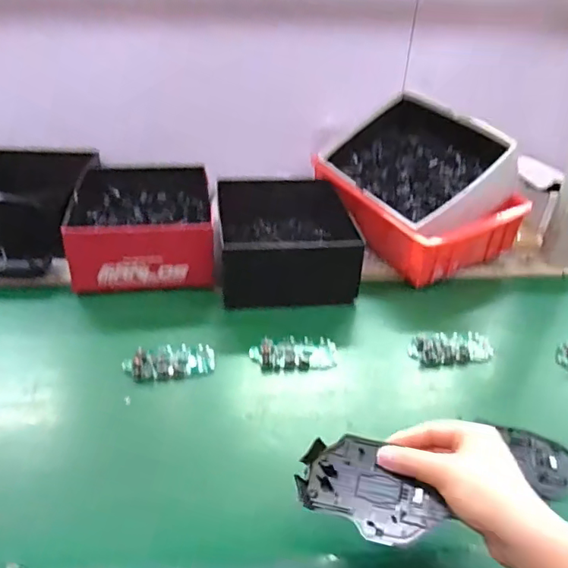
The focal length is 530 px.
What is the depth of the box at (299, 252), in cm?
76.8
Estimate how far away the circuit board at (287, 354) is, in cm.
62.0
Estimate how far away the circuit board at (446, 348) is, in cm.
64.0
